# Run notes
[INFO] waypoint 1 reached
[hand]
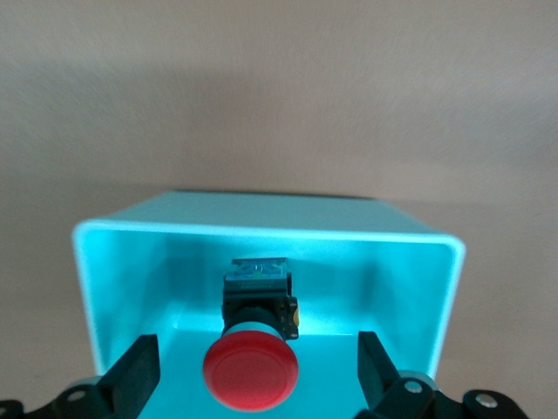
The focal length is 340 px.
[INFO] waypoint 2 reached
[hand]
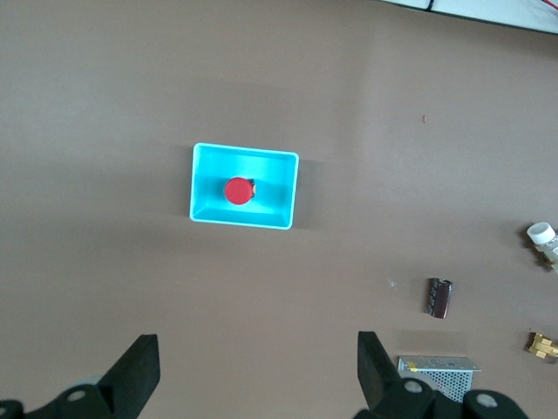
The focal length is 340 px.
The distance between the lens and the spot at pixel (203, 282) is five hundred sixty-three millimetres.
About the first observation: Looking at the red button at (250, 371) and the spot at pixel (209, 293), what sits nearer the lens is the red button at (250, 371).
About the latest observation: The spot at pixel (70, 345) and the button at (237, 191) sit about four hundred seven millimetres from each other.
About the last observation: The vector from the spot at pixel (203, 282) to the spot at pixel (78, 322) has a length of two hundred twenty-four millimetres.
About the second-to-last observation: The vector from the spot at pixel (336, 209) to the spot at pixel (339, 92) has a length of sixty-one millimetres.
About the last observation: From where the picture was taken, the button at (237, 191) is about four hundred sixty-three millimetres away.
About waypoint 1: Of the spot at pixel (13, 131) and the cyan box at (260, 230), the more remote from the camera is the spot at pixel (13, 131).
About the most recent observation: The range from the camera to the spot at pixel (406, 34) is five hundred fifteen millimetres.
